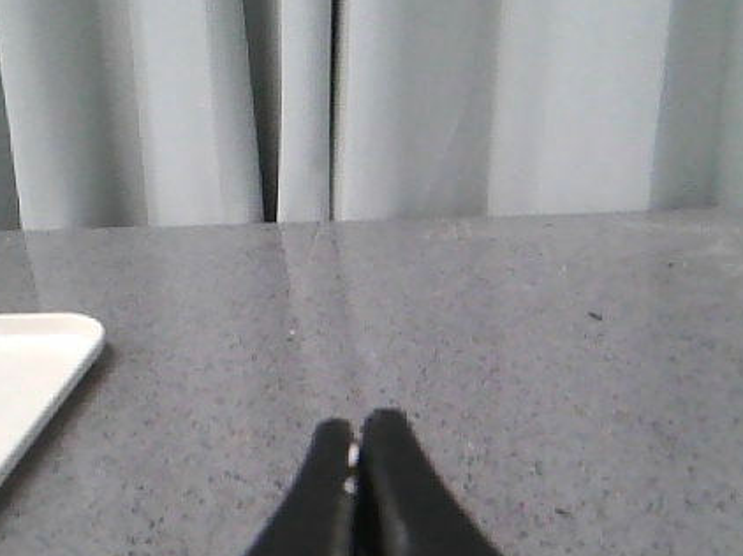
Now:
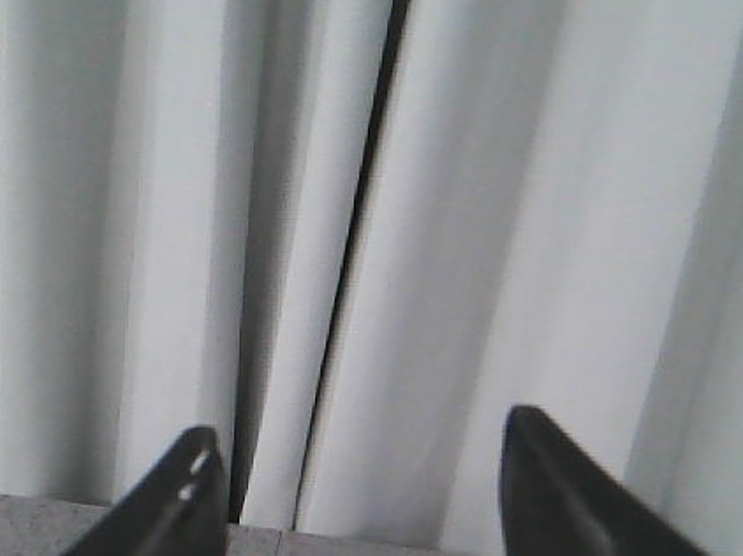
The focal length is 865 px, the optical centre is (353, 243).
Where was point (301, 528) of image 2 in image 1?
[339, 217]
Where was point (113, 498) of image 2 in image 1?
[148, 230]
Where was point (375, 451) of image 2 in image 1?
[401, 120]
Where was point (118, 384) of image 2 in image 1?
[133, 102]
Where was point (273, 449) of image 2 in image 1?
[297, 132]
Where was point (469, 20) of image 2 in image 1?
out of view
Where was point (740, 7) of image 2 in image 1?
out of view
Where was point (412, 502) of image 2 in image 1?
[449, 184]
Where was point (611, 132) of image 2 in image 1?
out of view
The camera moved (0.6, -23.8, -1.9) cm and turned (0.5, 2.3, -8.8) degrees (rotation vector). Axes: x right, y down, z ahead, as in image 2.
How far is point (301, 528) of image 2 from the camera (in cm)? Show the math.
Match in image 1: (339, 217)
Lens distortion: small
Without the rotation = (339, 217) rotated by (-0.5, -2.3, 8.8) degrees = (308, 220)
Disparity in y = 220 - 528 = -308 px
Pixels from centre = 220 - 243 = -23 px
Depth = (focal length · move down - pixels from centre · move ahead) / disparity = (865 · (-23.8) - (-23) · (-1.9)) / (-308) = (-20587 - 43.7) / (-308) = -20630.7 / (-308) = 67.0 cm
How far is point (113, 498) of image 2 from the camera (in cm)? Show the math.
Match in image 1: (148, 230)
Lens distortion: small
Without the rotation = (148, 230) rotated by (-0.5, -2.3, 8.8) degrees = (115, 203)
Disparity in y = 203 - 498 = -295 px
Pixels from centre = 203 - 243 = -40 px
Depth = (focal length · move down - pixels from centre · move ahead) / disparity = (865 · (-23.8) - (-40) · (-1.9)) / (-295) = (-20587 - 76) / (-295) = -20663 / (-295) = 70.0 cm
